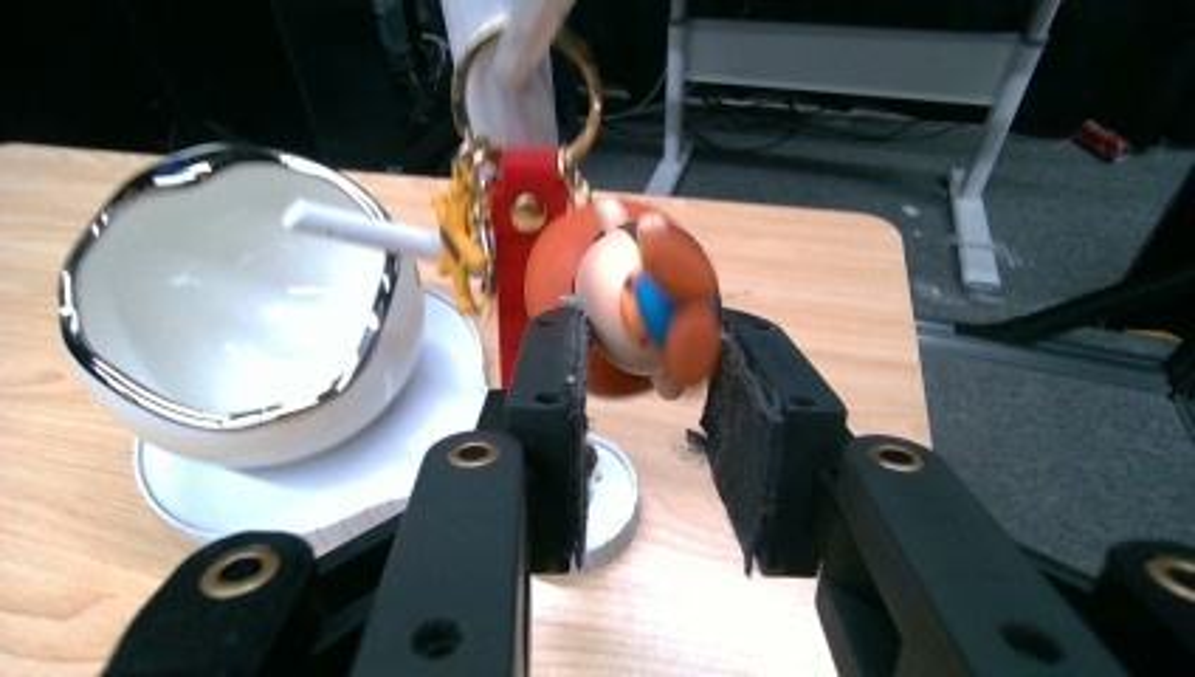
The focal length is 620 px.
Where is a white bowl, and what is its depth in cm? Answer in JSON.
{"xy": [243, 325], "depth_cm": 29.1}
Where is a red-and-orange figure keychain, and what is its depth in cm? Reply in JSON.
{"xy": [604, 258], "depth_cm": 10.3}
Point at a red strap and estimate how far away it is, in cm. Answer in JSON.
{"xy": [528, 176], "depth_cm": 13.1}
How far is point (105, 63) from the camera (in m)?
1.231
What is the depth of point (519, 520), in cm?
6.1
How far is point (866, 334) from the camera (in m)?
0.324
